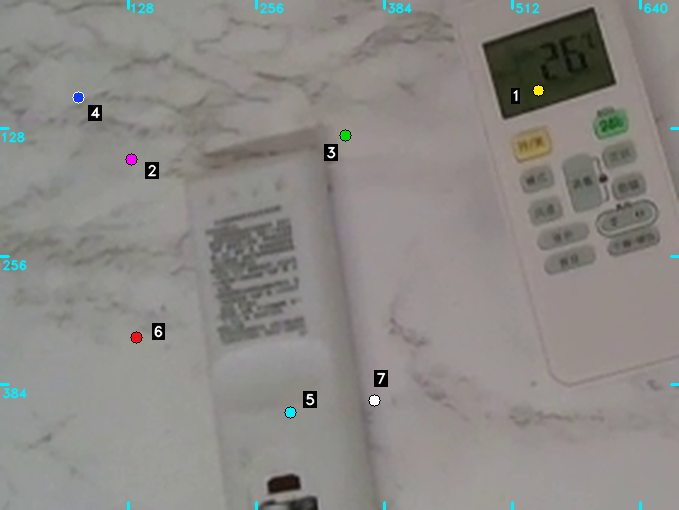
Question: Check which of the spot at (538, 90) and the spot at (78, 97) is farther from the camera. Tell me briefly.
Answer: The spot at (78, 97), it's more distant.

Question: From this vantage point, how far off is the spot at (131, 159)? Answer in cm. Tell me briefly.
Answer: Around 37.0 centimeters.

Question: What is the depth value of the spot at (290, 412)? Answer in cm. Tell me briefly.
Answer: Approximately 31.6 centimeters.

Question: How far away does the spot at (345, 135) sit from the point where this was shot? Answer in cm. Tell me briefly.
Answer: Roughly 33.9 centimeters.

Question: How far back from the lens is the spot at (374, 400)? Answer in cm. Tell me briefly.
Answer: That's 32.6 centimeters.

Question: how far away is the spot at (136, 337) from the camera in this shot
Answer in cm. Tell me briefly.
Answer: That's 36.2 centimeters.

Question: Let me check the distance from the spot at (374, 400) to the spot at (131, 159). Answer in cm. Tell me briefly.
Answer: Looks like 13.0 centimeters.

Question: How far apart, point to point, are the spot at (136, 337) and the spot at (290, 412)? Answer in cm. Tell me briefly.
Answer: Around 7.6 centimeters, point to point.

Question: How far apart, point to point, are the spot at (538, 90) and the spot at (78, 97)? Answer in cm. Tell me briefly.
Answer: Close to 18.1 centimeters.

